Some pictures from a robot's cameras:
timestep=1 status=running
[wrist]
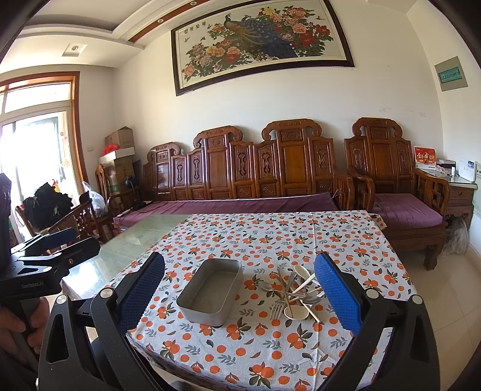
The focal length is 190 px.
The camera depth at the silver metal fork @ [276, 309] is 0.39 meters.
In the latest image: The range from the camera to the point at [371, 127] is 1.18 meters.
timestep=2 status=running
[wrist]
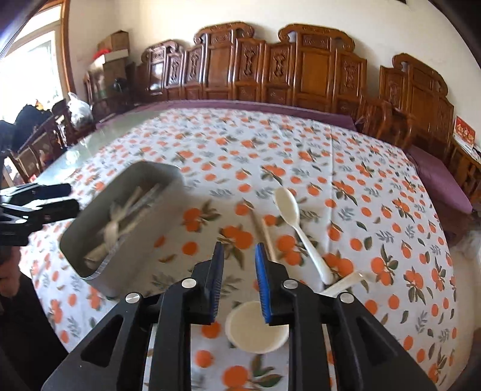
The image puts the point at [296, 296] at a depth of 0.07 meters.
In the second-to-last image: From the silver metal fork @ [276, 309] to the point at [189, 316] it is 0.21 meters.
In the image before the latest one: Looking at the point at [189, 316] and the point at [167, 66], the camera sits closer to the point at [189, 316].
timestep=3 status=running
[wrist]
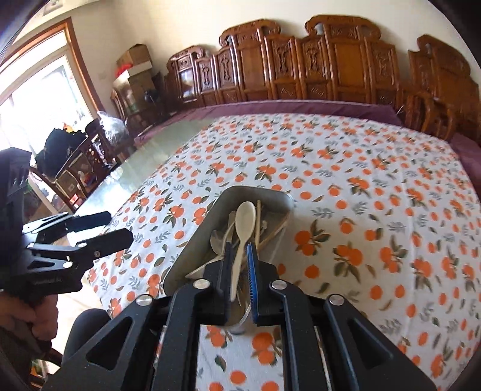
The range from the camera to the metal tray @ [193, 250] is 0.26 meters.
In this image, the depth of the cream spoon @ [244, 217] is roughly 0.29 meters.
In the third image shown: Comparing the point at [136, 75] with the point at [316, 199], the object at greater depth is the point at [136, 75].
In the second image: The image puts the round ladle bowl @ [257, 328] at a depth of 0.14 meters.
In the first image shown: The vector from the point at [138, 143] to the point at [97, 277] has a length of 1.99 meters.
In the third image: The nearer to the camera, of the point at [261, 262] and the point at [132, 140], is the point at [261, 262].
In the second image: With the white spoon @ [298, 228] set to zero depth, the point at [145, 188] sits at 0.08 meters.
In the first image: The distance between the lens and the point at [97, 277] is 0.55 meters.
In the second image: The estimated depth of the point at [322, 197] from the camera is 0.28 meters.
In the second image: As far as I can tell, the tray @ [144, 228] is 0.20 meters from the camera.
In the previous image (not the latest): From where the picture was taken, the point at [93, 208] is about 0.22 meters away.
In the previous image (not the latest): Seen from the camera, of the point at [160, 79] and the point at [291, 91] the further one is the point at [160, 79].
